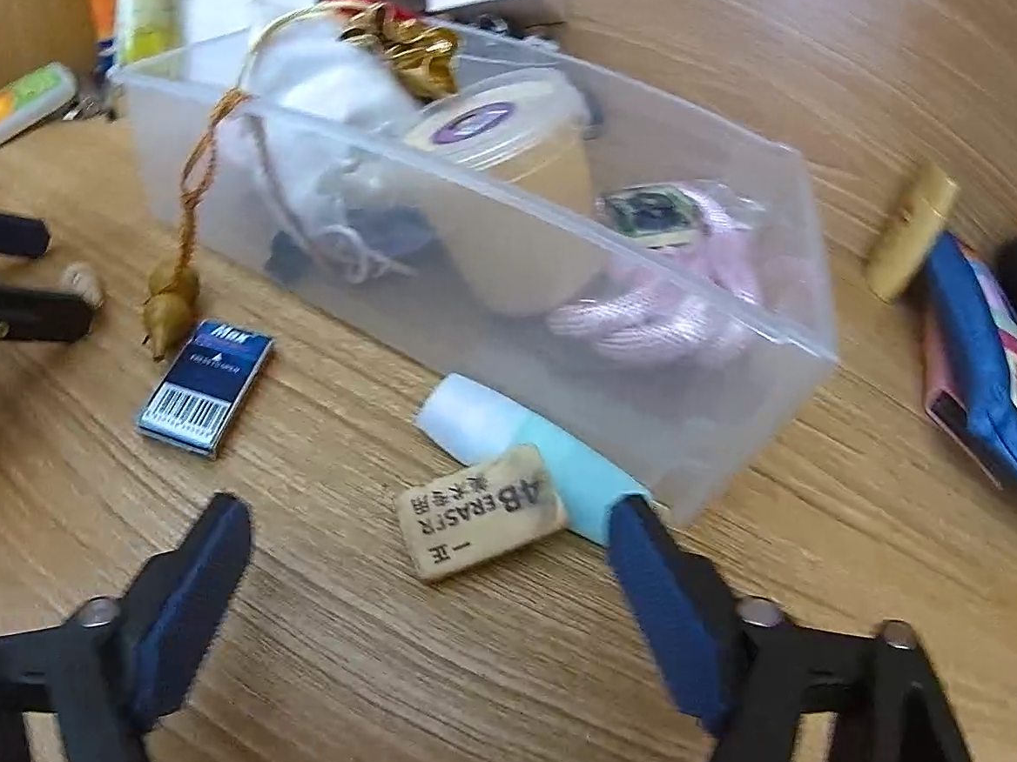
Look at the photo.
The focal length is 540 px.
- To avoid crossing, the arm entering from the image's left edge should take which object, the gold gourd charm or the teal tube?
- The gold gourd charm
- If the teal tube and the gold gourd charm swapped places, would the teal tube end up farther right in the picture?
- No
